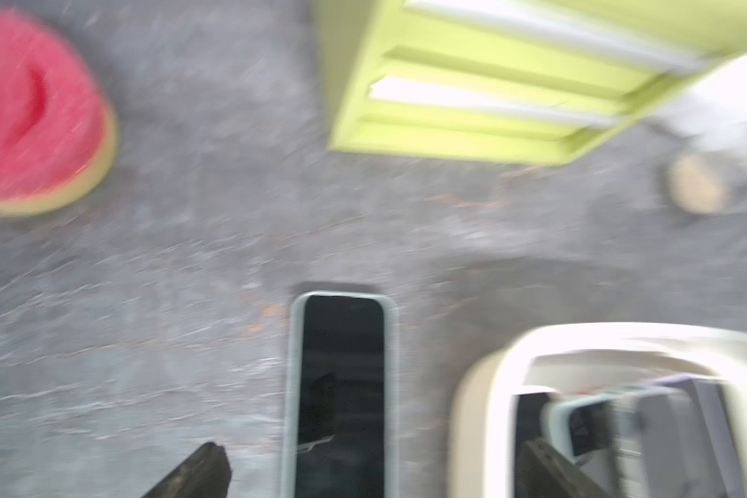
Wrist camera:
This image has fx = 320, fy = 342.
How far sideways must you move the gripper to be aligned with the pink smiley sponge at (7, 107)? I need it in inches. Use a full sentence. The lateral move that lines the hand up with the pink smiley sponge at (7, 107) is 7.7 inches left.
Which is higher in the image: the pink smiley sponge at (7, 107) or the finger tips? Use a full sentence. In the image, the pink smiley sponge at (7, 107) appears higher than the finger tips.
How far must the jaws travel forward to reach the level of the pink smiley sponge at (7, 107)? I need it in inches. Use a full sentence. Along the gripper's pointing direction, the pink smiley sponge at (7, 107) lies ahead of the fingertips by 5.0 inches.
